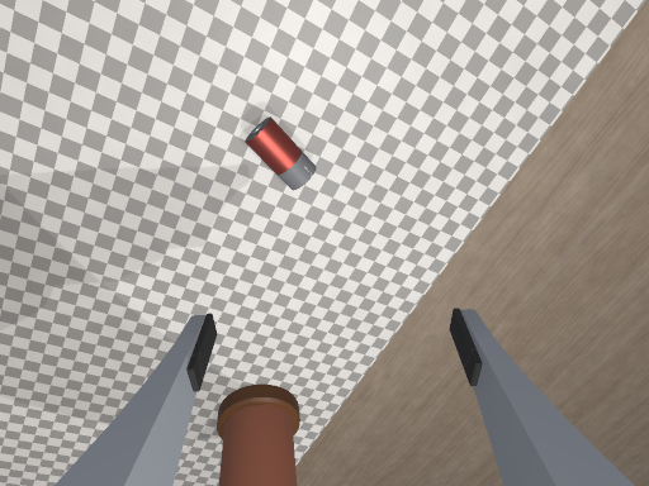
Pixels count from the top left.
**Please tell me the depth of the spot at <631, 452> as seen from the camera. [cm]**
The camera is 210.0 centimeters from the spot at <631, 452>.

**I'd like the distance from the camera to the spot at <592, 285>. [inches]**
57.6 inches or so.

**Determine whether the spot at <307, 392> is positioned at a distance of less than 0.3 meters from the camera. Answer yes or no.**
no

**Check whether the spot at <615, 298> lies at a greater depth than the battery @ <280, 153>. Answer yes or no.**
yes

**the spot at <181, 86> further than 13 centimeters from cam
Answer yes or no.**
yes

